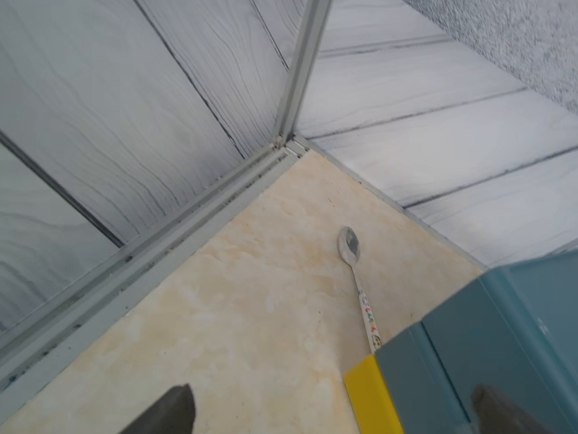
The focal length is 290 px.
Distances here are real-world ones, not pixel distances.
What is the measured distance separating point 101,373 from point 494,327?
31.0 centimetres

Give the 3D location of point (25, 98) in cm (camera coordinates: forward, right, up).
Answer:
(22.7, -18.4, 7.8)

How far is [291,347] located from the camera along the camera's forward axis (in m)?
0.32

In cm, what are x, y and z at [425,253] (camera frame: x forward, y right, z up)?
(47.8, 23.5, -5.8)

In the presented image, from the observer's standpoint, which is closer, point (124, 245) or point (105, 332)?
point (105, 332)

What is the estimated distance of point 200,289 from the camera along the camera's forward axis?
1.111ft

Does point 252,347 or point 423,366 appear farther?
point 252,347

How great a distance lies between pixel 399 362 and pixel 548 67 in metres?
0.49

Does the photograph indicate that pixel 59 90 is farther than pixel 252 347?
No

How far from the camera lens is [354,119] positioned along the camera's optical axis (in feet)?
1.63

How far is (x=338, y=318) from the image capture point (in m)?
0.36

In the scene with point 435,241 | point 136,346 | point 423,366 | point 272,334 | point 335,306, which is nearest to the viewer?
point 423,366

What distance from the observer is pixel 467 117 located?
42.8 centimetres

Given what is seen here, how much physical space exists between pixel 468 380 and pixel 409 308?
239 mm

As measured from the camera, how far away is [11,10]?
202 mm

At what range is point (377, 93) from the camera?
46.6cm

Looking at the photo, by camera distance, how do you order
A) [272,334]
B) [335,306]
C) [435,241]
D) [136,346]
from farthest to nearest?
[435,241] → [335,306] → [272,334] → [136,346]

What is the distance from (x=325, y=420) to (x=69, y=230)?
0.30 metres

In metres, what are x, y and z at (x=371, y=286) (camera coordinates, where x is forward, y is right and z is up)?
(0.404, 0.119, -0.092)

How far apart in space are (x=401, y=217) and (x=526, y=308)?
384mm

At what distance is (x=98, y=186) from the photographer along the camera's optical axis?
312 mm

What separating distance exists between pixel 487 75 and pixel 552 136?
129mm

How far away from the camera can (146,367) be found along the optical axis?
283mm
